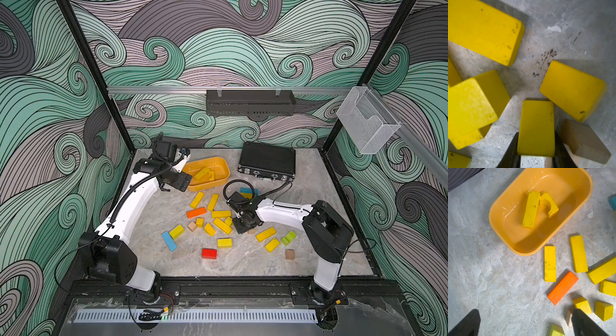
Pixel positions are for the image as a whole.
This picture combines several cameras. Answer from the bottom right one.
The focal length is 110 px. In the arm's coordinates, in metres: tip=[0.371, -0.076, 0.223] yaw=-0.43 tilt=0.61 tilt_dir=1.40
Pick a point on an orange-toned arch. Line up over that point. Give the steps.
Orange-toned arch: pixel (549, 204)
Going straight down, the gripper lands at: (539, 280)
Offset right in the picture ≈ 0.033 m
Offset up in the picture ≈ 0.196 m
Picture right, in the arm's axes = (cos(yaw), sin(yaw)) = (cos(-0.43), sin(-0.43)) = (0.909, -0.417)
Picture up, in the arm's axes = (-sin(yaw), cos(yaw)) = (0.417, 0.909)
Move = offset right × picture right + offset up × picture up = 0.033 × (0.909, -0.417) + 0.196 × (0.417, 0.909) = (0.112, 0.164) m
Goal = tip + move = (0.371, -0.076) + (0.112, 0.164) = (0.483, 0.088) m
Distance to move = √(0.112² + 0.164²) = 0.199 m
Lined up already (within 0.02 m)? 0.199 ≥ 0.02, so no
